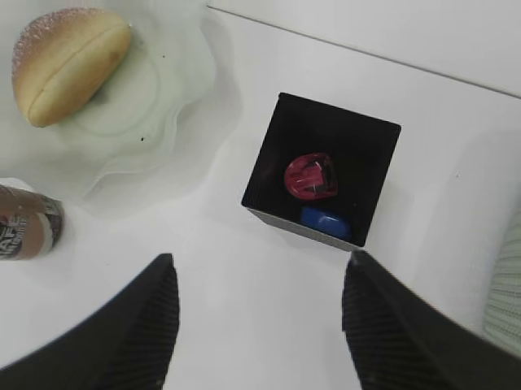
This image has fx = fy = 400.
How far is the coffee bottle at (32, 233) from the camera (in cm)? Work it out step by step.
Actual size: about 5.5 cm
Edge pixels: (32, 191), (32, 257)
Size in the image = 257 - 191 = 66 px
Depth = focal length * actual size / size in the image = 400 * 5.5 / 66 = 33.3 cm
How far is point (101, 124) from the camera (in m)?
0.371
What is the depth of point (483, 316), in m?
0.298
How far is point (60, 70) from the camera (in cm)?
32.4
